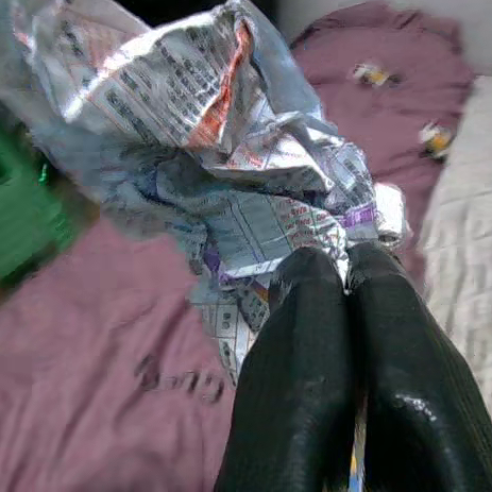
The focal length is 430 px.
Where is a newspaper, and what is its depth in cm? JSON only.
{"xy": [189, 125], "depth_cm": 10.2}
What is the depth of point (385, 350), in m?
0.062
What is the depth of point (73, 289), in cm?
50.7
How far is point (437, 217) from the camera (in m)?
0.703
